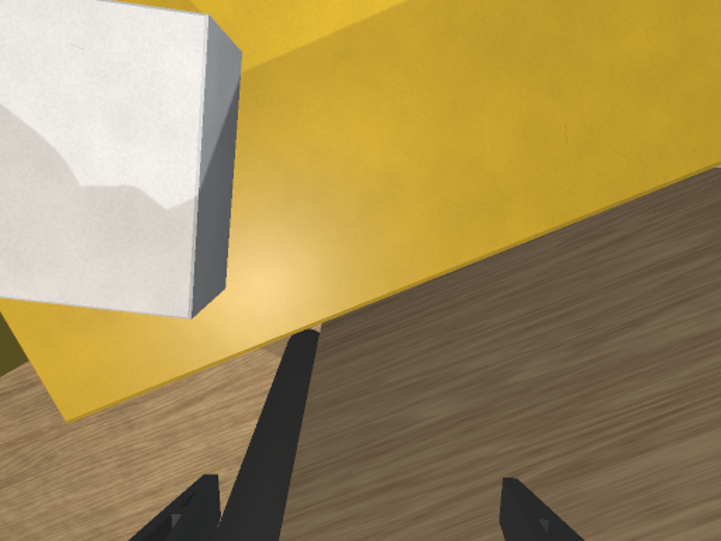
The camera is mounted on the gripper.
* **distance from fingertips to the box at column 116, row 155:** 5.0 inches
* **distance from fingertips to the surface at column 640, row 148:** 6.3 inches
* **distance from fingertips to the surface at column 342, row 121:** 5.1 inches
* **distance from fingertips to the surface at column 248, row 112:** 5.4 inches
